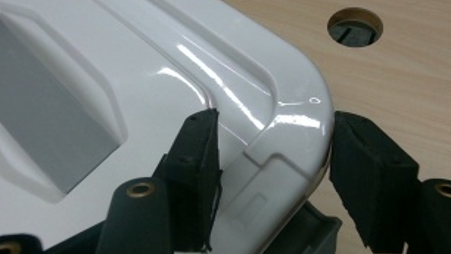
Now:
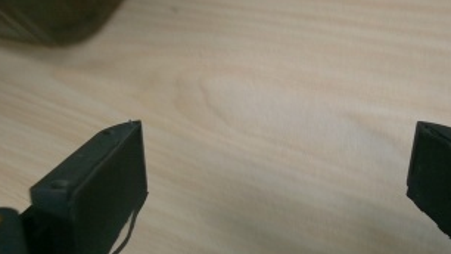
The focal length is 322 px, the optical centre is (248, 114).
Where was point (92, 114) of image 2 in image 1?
out of view
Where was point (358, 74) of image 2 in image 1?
out of view
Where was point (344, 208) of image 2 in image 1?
out of view
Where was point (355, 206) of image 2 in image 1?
out of view
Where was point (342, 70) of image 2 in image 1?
out of view
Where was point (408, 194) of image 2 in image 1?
on the gripper
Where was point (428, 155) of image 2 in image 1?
on the gripper
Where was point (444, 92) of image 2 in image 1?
out of view
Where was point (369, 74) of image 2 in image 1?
out of view
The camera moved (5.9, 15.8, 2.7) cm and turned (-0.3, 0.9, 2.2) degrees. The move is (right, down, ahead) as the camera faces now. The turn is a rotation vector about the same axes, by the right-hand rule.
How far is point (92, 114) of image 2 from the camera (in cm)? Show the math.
Match in image 1: out of view, so can't triangulate
Depth by eye ≈ 15.8 cm
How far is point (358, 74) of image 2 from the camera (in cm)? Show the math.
Match in image 1: out of view, so can't triangulate
Depth by eye ≈ 14.6 cm
